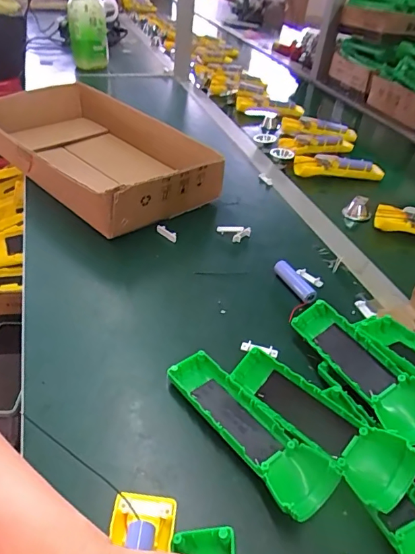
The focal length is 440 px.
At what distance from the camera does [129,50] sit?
1.512 meters

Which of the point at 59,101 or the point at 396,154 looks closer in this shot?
the point at 59,101

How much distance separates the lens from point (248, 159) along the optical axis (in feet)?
2.783

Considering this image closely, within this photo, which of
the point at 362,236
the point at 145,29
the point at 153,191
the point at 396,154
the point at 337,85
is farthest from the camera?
the point at 145,29

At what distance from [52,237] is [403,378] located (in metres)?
0.485

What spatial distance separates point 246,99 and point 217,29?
156.4cm

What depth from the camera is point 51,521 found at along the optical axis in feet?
0.726

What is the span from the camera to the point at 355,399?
38.1 centimetres

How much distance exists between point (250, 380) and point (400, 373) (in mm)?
130

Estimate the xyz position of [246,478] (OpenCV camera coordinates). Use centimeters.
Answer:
(3.1, 15.7, 34.1)

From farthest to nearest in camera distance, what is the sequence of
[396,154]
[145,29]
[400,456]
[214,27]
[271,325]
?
[214,27] > [145,29] > [396,154] > [271,325] > [400,456]

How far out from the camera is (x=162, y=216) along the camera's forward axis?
61.9 centimetres

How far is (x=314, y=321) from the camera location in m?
0.466

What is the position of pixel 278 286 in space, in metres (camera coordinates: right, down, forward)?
(0.087, 0.012, 0.536)

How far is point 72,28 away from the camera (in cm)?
119.0

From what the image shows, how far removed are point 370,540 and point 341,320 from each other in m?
0.193

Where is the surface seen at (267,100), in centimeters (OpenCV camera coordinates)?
(14.8, -43.8, 109.3)

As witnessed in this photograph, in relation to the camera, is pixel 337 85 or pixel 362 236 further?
pixel 337 85

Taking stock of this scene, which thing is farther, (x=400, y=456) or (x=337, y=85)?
(x=337, y=85)

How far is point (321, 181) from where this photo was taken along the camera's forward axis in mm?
810

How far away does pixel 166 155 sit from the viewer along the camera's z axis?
75.6 cm

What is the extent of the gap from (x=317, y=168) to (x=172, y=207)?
1.028 feet

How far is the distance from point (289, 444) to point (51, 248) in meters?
0.425
